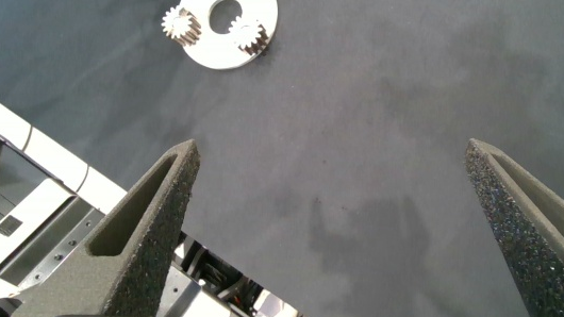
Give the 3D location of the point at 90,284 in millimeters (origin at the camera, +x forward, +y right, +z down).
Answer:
(72, -39, 26)

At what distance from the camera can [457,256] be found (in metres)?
0.357

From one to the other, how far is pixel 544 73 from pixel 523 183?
13.29 inches

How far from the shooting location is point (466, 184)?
0.360 m

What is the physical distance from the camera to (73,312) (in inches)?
2.66

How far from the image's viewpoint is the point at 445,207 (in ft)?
1.194

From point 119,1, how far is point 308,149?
346mm

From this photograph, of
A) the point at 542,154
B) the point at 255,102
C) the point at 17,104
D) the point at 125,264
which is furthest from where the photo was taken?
the point at 17,104

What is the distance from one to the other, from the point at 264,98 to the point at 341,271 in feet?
0.742

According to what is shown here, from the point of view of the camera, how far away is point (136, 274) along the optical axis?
0.264ft

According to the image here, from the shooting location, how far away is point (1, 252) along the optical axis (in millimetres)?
487

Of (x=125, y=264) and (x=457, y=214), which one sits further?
(x=457, y=214)

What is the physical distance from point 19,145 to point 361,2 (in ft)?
1.770

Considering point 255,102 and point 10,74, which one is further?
point 10,74

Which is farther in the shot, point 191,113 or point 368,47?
point 191,113

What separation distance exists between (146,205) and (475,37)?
1.298 ft

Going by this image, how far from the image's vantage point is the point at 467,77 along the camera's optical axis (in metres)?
0.367

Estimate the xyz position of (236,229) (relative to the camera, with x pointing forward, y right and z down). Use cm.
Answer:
(42.8, -5.5, 8.7)

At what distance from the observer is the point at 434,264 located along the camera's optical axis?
0.362m

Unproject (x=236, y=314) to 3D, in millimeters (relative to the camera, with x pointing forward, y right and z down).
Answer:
(428, -56, 194)

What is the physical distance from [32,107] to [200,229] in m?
0.325

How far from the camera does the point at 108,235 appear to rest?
86 mm

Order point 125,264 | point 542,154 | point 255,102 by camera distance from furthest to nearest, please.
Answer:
1. point 255,102
2. point 542,154
3. point 125,264
